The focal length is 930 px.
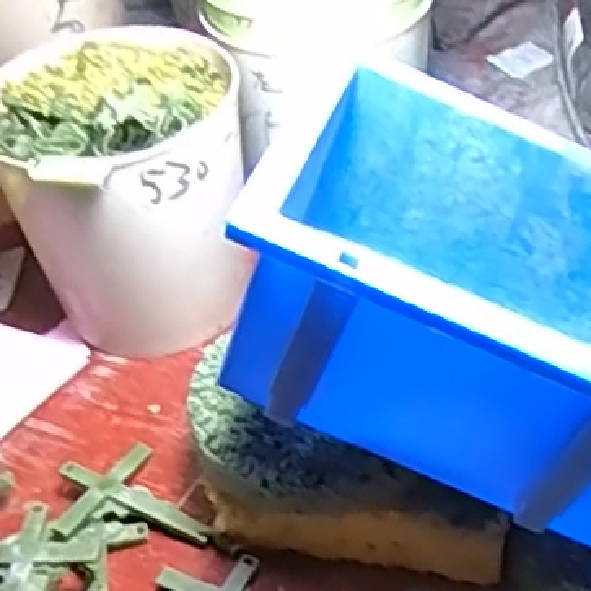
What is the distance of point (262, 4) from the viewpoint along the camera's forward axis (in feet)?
1.394

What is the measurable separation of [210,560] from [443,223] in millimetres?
163

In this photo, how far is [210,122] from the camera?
0.408 metres

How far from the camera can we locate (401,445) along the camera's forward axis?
307mm

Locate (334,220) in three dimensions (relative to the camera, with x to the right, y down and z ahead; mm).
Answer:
(16, -30, 381)

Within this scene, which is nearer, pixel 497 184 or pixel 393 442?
pixel 393 442

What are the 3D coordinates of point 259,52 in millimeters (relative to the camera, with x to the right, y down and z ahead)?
(-16, -112, 440)

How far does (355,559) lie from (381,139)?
162 mm

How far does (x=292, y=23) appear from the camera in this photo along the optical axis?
427mm

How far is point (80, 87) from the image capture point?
40.3 centimetres

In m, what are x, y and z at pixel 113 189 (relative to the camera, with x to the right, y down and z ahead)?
(-0.073, -0.042, 0.382)

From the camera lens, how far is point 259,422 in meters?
0.344

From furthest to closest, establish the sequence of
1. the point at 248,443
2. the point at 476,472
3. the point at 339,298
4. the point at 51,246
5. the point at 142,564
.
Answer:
the point at 51,246
the point at 142,564
the point at 248,443
the point at 476,472
the point at 339,298

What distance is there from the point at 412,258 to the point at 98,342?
0.177 meters

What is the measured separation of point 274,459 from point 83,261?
15.5 centimetres

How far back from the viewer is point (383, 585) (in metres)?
0.356

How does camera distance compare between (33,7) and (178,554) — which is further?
(33,7)

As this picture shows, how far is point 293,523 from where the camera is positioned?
355mm

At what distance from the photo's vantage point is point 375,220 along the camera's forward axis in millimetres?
375

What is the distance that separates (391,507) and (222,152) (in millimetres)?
169

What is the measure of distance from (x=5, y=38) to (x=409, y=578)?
1.249 feet

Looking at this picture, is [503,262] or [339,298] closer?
[339,298]

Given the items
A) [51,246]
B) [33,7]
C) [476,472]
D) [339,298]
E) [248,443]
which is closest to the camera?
[339,298]
